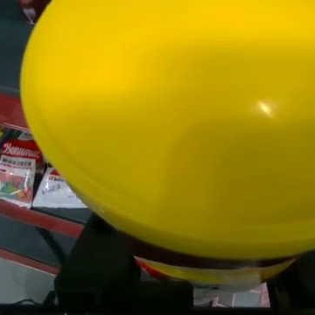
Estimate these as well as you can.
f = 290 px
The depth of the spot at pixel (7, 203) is 72.4 centimeters.
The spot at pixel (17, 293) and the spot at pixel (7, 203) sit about 50.0 centimeters from each other.
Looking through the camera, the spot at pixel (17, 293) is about 104.0 centimeters away.
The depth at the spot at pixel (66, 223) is 70.2 centimeters.
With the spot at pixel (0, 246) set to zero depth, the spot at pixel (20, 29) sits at -63.8 centimeters.
